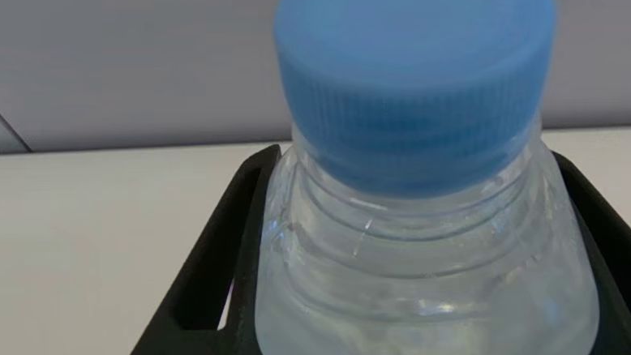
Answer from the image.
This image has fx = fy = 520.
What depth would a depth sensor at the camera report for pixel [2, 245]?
0.286 m.

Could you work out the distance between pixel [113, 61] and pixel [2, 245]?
0.112 m.

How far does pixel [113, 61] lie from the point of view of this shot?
0.275 m.

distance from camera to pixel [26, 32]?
0.266 m.

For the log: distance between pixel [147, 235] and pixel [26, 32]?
0.113 m.

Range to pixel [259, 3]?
0.240 m.

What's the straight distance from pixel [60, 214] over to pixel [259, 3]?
0.158 m.

